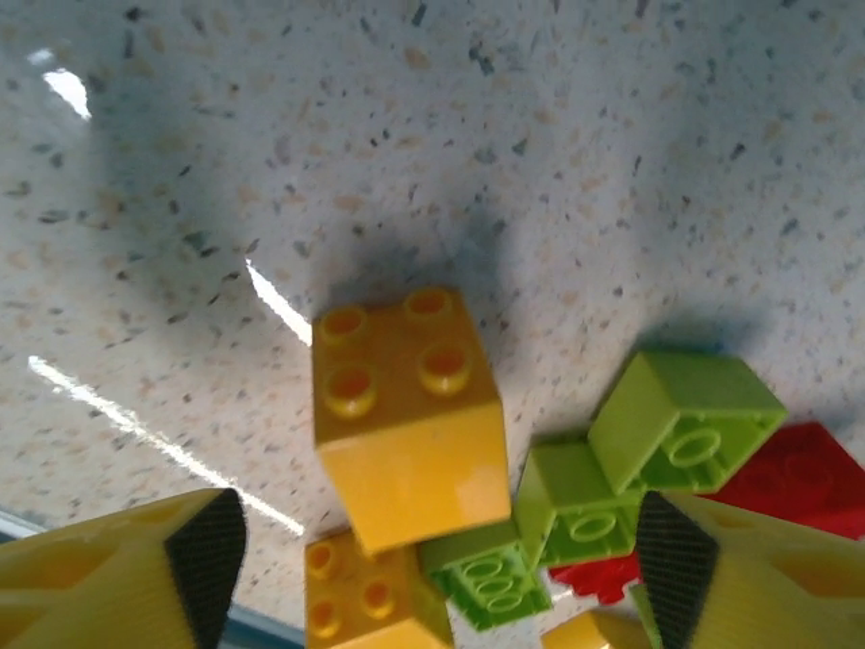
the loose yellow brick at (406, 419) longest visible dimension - 4.9 cm.
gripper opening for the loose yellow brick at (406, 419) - 3.1 cm.
